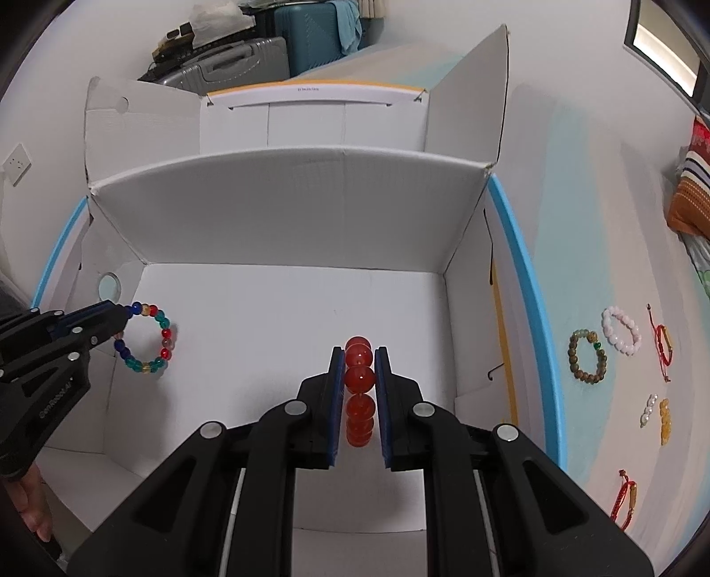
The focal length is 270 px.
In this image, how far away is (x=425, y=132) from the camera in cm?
33.4

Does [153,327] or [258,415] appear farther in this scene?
[153,327]

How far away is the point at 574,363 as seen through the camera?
0.20 m

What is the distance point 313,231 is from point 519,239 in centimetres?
14.7

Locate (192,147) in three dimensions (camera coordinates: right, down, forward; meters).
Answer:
(-0.254, -0.212, 0.311)

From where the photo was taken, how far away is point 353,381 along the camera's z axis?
11.3 cm

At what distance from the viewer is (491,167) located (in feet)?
0.49

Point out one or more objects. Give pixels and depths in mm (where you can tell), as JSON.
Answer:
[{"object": "red bead bracelet", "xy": [360, 377]}, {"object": "white bead bracelet", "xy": [621, 331]}, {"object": "brown bead bracelet", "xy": [588, 357]}, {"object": "open white cardboard box", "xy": [284, 213], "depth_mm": 191}]

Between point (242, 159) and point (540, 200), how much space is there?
1.312 feet

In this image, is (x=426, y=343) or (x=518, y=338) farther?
(x=426, y=343)

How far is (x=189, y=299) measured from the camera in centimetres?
22.5

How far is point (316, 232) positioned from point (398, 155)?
0.298 feet

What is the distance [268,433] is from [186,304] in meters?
0.21

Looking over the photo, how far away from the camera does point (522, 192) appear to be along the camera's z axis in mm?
342

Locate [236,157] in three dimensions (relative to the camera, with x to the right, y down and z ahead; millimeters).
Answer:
(-81, -84, 147)

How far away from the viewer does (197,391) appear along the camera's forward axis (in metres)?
0.18

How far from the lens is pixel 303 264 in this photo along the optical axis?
0.24 m

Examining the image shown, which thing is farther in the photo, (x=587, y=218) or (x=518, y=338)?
(x=587, y=218)
